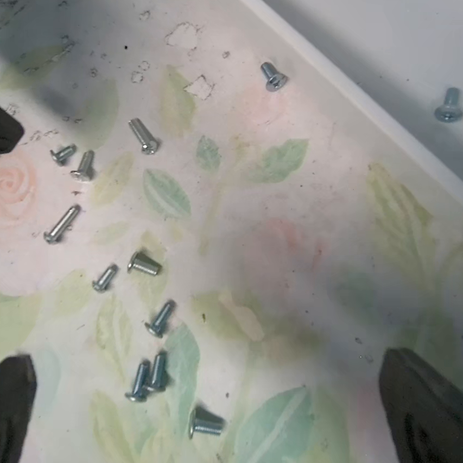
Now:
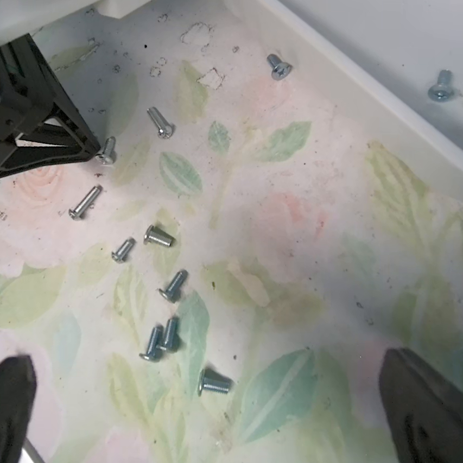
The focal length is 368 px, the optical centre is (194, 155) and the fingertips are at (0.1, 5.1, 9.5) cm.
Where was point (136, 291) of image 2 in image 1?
[120, 323]
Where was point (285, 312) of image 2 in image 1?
[280, 347]
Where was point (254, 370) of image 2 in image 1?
[247, 410]
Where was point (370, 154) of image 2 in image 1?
[371, 177]
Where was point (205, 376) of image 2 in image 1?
[197, 416]
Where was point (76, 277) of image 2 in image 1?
[53, 306]
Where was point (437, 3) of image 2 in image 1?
[445, 11]
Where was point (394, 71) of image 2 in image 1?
[399, 86]
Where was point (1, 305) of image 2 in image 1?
out of view
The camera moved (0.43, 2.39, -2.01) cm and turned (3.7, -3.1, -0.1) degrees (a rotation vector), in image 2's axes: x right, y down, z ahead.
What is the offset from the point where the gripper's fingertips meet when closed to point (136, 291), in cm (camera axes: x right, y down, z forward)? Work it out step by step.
Same point in image 1: (120, 323)
Lens distortion: small
Without the rotation = (120, 323) rotated by (-3.7, 3.1, 0.1) degrees = (138, 351)
Disparity in y = 351 - 291 = 60 px
Pixels from centre = 351 - 155 = 196 px
Depth = (focal length * move down - pixels from centre * move ahead) / disparity = (368 * 2.39 - 196 * (-2.01)) / 60 = (879.52 - (-393.96)) / 60 = 1273.48 / 60 = 21.2 cm
Right of the camera ~ -3.3 cm
Down from the camera ~ 7.3 cm
From the fingertips = (right, down, depth) - fingertips = (-3.3, 7.3, 21.2) - (0.1, 5.1, 9.5) = (-3.4, 2.2, 11.7) cm
If I closed now, would that point be between the fingertips? no
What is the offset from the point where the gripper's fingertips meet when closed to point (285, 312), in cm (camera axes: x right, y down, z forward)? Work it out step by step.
Same point in image 1: (280, 347)
Lens distortion: small
Without the rotation = (280, 347) rotated by (-3.7, 3.1, 0.1) degrees = (305, 382)
Disparity in y = 382 - 312 = 70 px
Pixels from centre = 382 - 155 = 227 px
Depth = (focal length * move down - pixels from centre * move ahead) / disparity = (368 * 2.39 - 227 * (-2.01)) / 70 = (879.52 - (-456.27)) / 70 = 1335.79 / 70 = 19.1 cm
Right of the camera ~ 4.7 cm
Down from the camera ~ 7.6 cm
From the fingertips = (right, down, depth) - fingertips = (4.7, 7.6, 19.1) - (0.1, 5.1, 9.5) = (4.6, 2.5, 9.6) cm
If I closed now, would that point be between the fingertips? no
